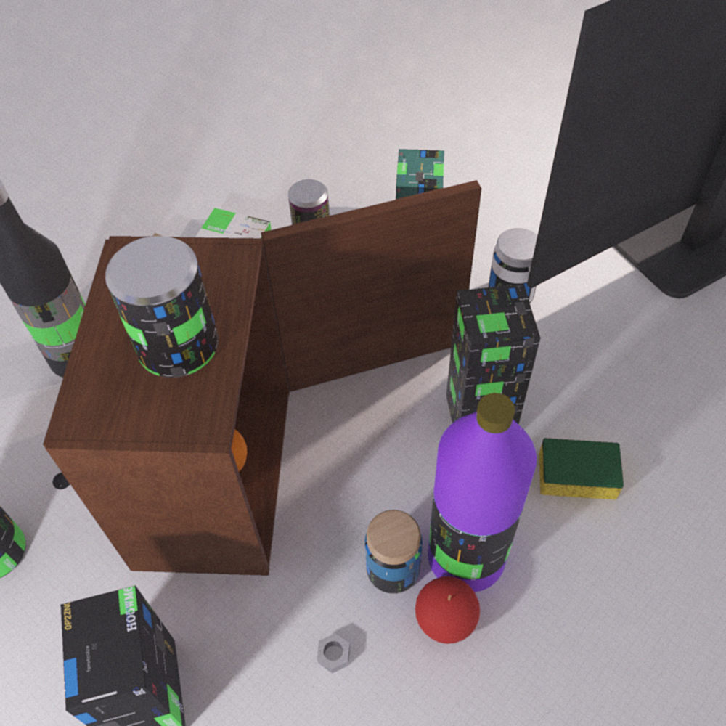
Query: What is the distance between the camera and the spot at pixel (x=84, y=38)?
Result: 1517 mm.
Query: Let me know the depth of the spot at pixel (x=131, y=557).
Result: The depth is 890 mm.
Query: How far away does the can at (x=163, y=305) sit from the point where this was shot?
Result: 650 mm from the camera.
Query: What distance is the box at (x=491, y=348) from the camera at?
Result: Depth: 846 mm.
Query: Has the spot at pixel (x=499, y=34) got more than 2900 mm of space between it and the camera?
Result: no
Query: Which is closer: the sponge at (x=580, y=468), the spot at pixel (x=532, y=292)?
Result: Going with the sponge at (x=580, y=468).
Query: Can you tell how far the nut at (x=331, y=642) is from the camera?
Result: That's 863 mm.
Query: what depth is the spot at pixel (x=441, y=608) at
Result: Roughly 830 mm from the viewpoint.
